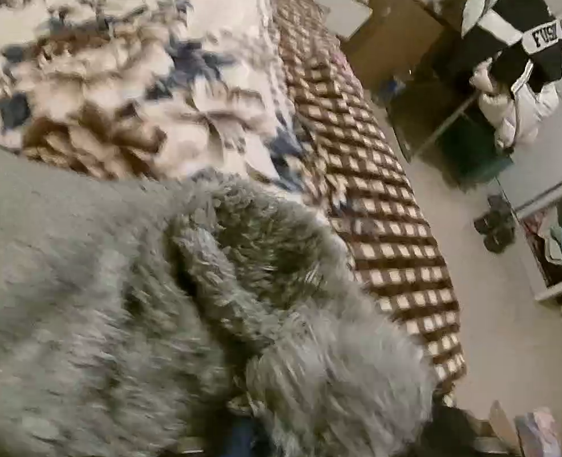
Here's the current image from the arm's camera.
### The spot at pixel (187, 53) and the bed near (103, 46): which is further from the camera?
the spot at pixel (187, 53)

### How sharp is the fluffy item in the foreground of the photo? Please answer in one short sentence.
The fluffy item appears somewhat blurred.

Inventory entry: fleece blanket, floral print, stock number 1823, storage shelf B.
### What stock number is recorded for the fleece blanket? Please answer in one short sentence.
The recorded stock number is 1823.

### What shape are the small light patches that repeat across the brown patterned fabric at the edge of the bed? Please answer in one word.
Square

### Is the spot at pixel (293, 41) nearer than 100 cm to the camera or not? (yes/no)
yes

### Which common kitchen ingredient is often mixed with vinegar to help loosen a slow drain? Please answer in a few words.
Baking soda

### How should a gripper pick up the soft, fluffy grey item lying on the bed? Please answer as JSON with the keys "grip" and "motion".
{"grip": "pinch a thick fold of the fabric firmly", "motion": "lift slowly so that it does not snag or drag the bedding"}

